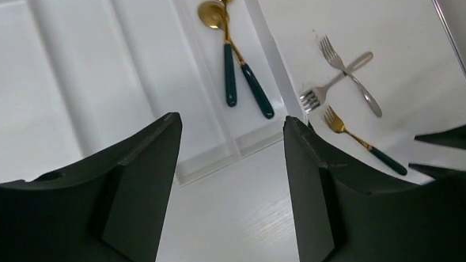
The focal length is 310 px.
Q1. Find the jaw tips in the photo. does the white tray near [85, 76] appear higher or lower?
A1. The white tray near [85, 76] is higher in the photo.

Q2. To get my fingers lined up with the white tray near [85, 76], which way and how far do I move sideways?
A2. Centering the tool tip on the white tray near [85, 76] calls for a sideways translation of 0.180 m left.

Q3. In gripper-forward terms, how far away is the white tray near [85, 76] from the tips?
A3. Looking down the gripper's axis, the fingertips are behind the white tray near [85, 76] by 0.155 m.

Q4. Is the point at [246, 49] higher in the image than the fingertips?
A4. Yes.

